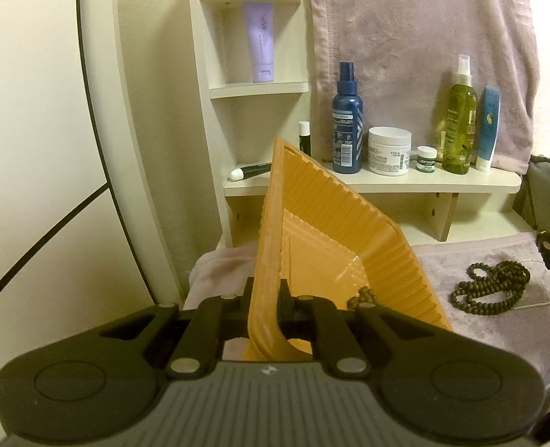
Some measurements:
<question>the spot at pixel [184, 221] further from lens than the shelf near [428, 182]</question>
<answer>yes</answer>
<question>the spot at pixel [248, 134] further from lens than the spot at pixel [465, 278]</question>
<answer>yes</answer>
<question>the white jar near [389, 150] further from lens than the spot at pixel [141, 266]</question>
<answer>no</answer>
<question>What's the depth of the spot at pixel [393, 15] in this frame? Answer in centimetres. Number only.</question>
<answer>28.9</answer>
